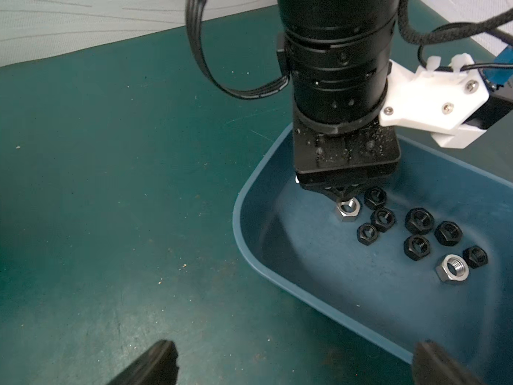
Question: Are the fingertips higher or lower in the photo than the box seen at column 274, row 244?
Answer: lower

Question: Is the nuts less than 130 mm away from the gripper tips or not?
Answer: no

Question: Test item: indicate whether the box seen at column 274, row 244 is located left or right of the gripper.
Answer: left

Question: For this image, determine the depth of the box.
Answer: 246 mm

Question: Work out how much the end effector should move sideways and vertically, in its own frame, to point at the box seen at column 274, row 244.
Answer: 16 mm left; 46 mm down

